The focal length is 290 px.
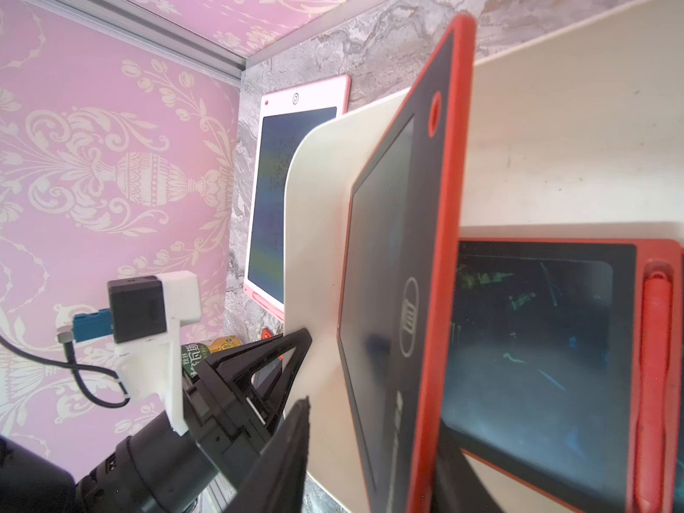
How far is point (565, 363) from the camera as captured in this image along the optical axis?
6.32 inches

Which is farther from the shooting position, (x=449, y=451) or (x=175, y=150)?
(x=175, y=150)

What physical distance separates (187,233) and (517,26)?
1.808 ft

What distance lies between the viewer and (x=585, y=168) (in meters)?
0.157

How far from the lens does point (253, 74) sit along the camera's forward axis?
45.7 cm

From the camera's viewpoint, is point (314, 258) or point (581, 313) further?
point (314, 258)

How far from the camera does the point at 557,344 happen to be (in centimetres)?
16.3

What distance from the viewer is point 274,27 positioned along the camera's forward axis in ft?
1.334

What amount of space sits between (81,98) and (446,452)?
58.7 centimetres

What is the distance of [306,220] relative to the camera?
0.838 feet

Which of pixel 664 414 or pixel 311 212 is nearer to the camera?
pixel 664 414

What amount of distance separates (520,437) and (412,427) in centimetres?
16.5

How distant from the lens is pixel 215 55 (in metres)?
0.495

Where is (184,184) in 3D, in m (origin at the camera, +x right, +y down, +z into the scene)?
(-0.280, -0.121, 0.530)

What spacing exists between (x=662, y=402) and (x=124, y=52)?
26.40 inches

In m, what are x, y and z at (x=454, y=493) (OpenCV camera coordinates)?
(0.023, 0.045, 0.058)

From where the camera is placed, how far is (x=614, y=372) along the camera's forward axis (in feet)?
0.475

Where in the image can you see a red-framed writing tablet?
(396, 267)
